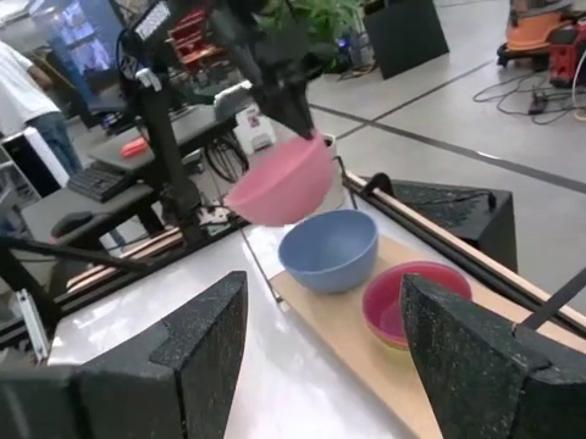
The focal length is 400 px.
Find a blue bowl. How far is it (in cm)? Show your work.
Position in the image: (329, 244)
Opposite edges: (286, 268), (378, 237)
Size in pixels = √((378 - 286)² + (268 - 237)²) = 97 px
Real size ≈ 14.2 cm
Distance from the camera = focal length · real size / size in pixels = 400 · 14.2 / 97 = 58.6 cm
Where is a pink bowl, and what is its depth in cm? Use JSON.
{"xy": [280, 190], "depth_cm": 45.9}
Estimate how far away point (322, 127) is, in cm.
397.4
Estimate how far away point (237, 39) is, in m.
0.50
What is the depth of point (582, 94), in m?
2.74
